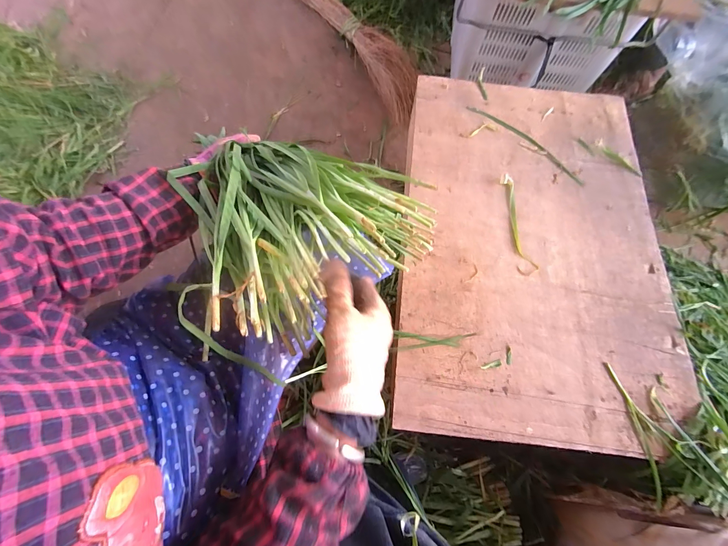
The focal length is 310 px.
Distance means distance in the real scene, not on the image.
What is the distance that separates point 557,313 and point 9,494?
1.987 ft

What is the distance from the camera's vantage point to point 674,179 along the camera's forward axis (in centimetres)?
82.3

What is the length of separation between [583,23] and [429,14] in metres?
0.64

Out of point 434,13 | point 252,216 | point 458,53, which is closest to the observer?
point 252,216

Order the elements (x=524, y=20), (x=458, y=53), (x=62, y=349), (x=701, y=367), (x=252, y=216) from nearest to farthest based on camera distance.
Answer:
(x=62, y=349), (x=252, y=216), (x=701, y=367), (x=524, y=20), (x=458, y=53)

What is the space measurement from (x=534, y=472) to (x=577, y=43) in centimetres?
103.8

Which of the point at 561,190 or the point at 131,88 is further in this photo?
the point at 131,88

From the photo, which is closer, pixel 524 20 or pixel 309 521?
pixel 309 521

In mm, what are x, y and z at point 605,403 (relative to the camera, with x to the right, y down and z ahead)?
(356, 193, 460)

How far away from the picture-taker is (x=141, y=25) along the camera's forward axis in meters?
1.16

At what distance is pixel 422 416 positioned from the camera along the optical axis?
44.2cm

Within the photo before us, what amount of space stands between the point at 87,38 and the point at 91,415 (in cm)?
152.6

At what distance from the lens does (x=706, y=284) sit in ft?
2.55

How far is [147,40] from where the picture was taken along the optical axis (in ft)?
3.86

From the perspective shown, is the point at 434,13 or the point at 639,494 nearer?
the point at 639,494

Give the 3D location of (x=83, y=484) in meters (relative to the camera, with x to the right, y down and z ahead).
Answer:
(-0.158, 0.119, 0.176)

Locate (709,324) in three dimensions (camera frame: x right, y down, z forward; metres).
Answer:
(0.708, 0.106, 0.638)

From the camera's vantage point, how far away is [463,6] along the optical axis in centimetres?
77.6

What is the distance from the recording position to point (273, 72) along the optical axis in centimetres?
111.1

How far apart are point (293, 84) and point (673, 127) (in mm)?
1083

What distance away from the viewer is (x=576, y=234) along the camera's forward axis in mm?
565

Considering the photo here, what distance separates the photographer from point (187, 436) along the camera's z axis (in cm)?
29.0

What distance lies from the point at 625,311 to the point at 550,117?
1.408 ft
